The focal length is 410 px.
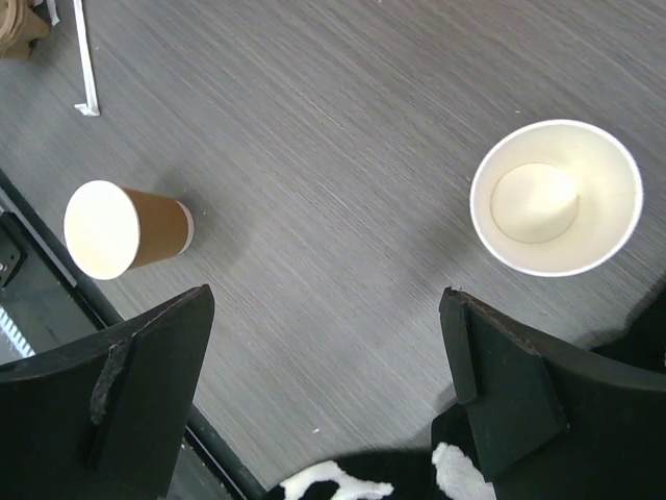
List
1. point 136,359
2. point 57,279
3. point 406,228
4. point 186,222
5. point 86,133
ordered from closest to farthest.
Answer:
1. point 136,359
2. point 406,228
3. point 186,222
4. point 86,133
5. point 57,279

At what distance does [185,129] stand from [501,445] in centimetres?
42.4

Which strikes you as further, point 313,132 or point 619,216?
point 313,132

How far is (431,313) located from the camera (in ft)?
1.180

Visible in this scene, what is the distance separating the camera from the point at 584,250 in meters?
0.248

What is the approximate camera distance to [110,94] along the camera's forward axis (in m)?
0.461

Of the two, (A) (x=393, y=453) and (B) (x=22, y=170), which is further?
(B) (x=22, y=170)

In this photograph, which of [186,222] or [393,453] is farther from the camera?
[186,222]

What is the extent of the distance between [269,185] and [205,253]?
0.104 metres

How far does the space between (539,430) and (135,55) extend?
0.513m

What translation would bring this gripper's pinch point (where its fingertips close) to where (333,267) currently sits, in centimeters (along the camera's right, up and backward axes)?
(0.2, 0.1, -23.7)

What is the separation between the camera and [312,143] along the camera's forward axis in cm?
38.5

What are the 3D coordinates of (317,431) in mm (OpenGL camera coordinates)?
(-17, -181, -404)

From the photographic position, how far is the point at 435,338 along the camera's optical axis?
360 mm

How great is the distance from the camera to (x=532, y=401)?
0.086 meters

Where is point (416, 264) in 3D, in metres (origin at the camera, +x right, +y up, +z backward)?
(0.073, -0.013, -0.361)

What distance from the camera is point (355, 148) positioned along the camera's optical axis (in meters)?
0.372

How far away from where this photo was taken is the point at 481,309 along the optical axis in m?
0.119

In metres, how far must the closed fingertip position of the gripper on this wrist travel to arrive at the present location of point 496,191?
0.224

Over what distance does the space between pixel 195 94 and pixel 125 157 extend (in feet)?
0.377

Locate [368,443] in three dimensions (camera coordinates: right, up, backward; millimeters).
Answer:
(33, -185, -387)

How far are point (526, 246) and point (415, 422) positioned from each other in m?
0.187

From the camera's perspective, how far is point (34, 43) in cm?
49.4

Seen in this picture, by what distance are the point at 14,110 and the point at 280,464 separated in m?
0.542

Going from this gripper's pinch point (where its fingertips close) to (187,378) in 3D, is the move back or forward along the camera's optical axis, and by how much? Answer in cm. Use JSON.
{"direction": "back", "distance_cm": 2.4}

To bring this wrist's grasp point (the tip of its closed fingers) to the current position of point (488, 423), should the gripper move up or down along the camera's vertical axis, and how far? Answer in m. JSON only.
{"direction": "down", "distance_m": 0.029}

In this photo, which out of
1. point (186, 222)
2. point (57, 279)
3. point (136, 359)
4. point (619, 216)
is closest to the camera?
point (136, 359)
